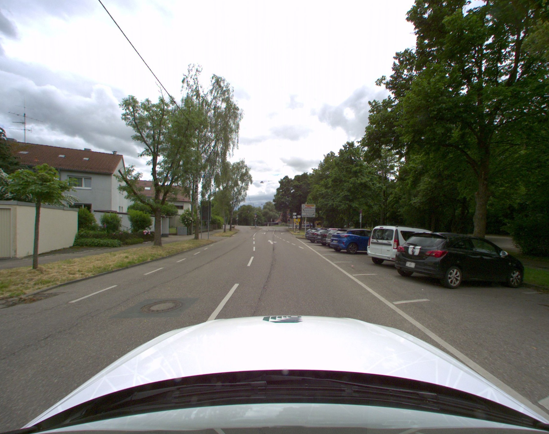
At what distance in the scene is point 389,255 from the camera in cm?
878

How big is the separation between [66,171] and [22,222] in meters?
17.1

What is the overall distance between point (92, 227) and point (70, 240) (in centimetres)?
554

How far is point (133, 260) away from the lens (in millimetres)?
10602

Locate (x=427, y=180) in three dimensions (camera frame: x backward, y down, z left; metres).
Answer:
(-16.90, -2.58, -11.05)

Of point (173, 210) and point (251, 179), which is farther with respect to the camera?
point (251, 179)

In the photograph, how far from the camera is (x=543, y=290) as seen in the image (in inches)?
255

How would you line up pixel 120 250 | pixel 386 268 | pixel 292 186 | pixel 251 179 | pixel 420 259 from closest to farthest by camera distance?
pixel 420 259, pixel 386 268, pixel 120 250, pixel 251 179, pixel 292 186

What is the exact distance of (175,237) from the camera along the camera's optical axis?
2683 centimetres

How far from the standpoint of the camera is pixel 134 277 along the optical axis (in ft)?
25.5

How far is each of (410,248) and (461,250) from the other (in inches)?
48.0

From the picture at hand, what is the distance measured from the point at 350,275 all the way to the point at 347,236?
22.4ft

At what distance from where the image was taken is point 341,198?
1065 inches

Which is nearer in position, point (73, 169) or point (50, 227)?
point (50, 227)

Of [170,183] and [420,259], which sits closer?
[420,259]

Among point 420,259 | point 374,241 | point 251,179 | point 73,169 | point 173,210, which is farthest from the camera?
point 251,179

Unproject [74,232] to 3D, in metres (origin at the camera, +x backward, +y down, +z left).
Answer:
(-15.63, 0.99, 13.01)

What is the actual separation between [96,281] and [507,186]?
73.4 ft

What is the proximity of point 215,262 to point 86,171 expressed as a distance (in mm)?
22820

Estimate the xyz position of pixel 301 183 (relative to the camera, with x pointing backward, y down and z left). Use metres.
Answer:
(-55.44, -7.63, -6.32)

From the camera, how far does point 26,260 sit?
10223 millimetres

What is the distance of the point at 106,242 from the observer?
16059mm

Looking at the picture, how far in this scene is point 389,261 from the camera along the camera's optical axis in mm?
9302
